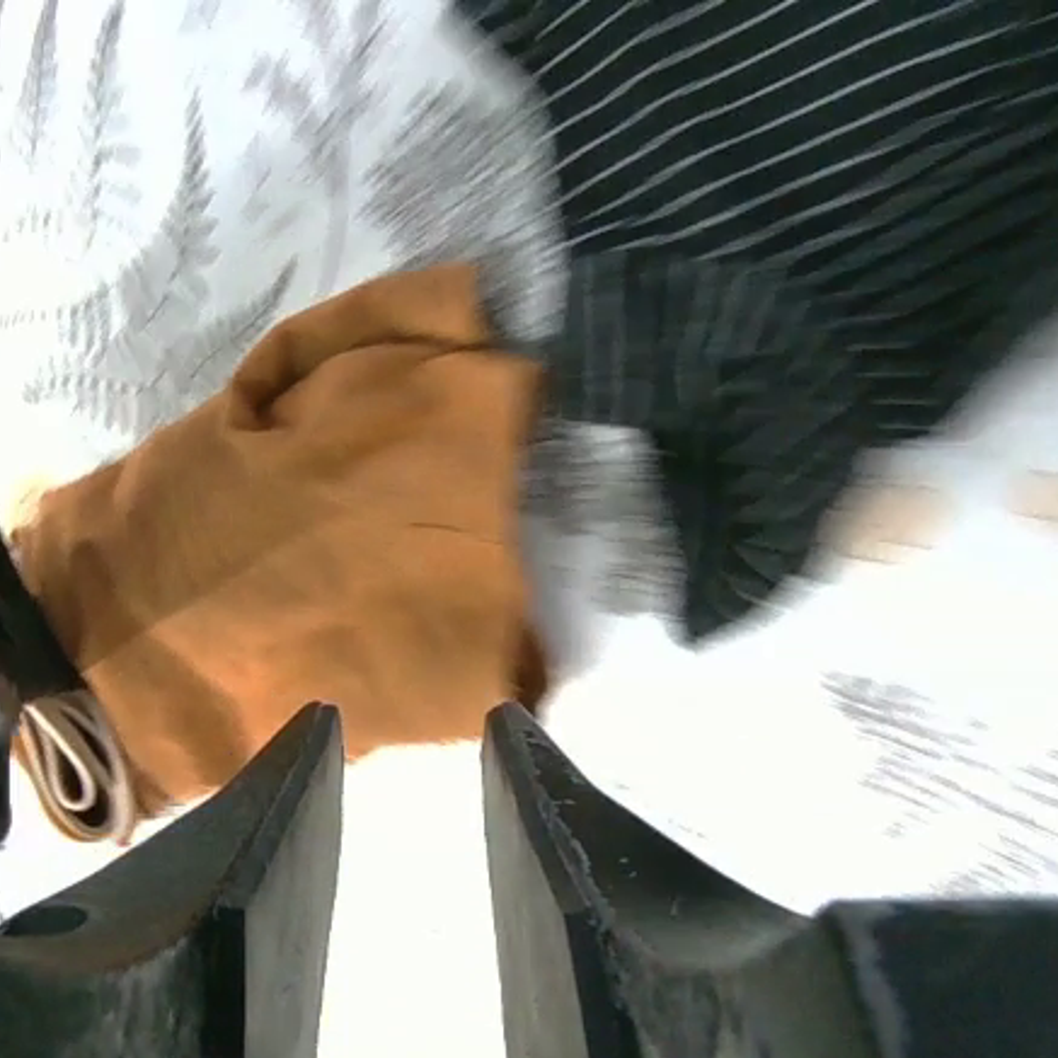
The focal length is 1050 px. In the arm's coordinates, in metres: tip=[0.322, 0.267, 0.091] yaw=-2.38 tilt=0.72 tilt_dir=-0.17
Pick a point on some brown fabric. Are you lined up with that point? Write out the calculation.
Brown fabric: pixel (274, 567)
Where the gripper would land, going straight down: (607, 565)
Gap right in the picture ≈ -0.067 m
Gap up in the picture ≈ -0.002 m
Picture right, in the arm's axes = (cos(yaw), sin(yaw)) = (cos(-2.38), sin(-2.38)) = (-0.724, -0.690)
Picture up, in the arm's axes = (-sin(yaw), cos(yaw)) = (0.690, -0.724)
Move = gap right * picture right + gap up * picture up = -0.067 * (-0.724, -0.690) + (-0.002) * (0.690, -0.724) = (0.047, 0.048) m
Target = tip + move = (0.322, 0.267) + (0.047, 0.048) = (0.369, 0.315) m
Distance to move = sqrt(0.047^2 + 0.048^2) = 0.067 m
Lined up (within 0.02 m)? 0.067 >= 0.02, so no
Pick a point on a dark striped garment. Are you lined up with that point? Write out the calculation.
Dark striped garment: pixel (865, 170)
Where the gripper would land, going straight down: (607, 565)
Gap right in the picture ≈ 0.046 m
Gap up in the picture ≈ 0.075 m
Picture right, in the arm's axes = (cos(yaw), sin(yaw)) = (cos(-2.38), sin(-2.38)) = (-0.724, -0.690)
Picture up, in the arm's axes = (-sin(yaw), cos(yaw)) = (0.690, -0.724)
Move = gap right * picture right + gap up * picture up = 0.046 * (-0.724, -0.690) + 0.075 * (0.690, -0.724) = (0.018, -0.086) m
Target = tip + move = (0.322, 0.267) + (0.018, -0.086) = (0.340, 0.181) m
Distance to move = sqrt(0.018^2 + (-0.086)^2) = 0.088 m
Lined up (within 0.02 m)? 0.088 >= 0.02, so no
